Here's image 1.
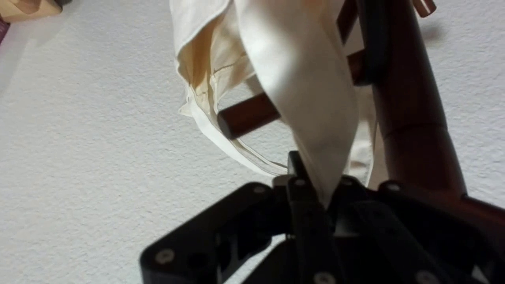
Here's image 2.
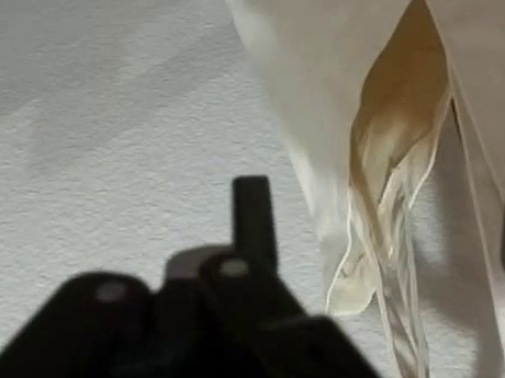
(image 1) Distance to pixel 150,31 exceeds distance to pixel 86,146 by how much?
approximately 3.8 inches
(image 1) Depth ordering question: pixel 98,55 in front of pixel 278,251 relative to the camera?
no
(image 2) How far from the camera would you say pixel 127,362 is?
approximately 4.4 inches
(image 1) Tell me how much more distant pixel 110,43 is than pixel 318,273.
approximately 21.7 inches
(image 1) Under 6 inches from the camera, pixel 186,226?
yes
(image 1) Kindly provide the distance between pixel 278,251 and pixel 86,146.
approximately 20.8 inches
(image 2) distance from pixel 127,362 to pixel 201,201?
approximately 25.4 inches
